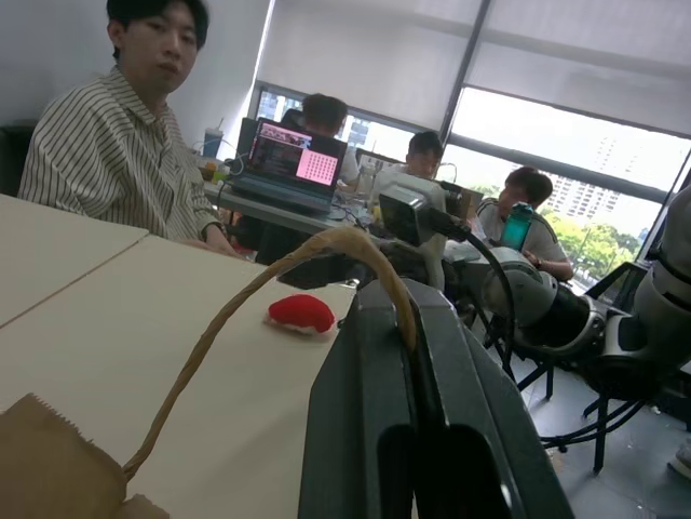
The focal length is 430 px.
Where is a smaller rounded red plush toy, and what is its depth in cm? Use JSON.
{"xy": [300, 311], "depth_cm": 53.0}
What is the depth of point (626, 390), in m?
0.374
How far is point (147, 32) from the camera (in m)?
0.823
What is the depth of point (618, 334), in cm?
37.0
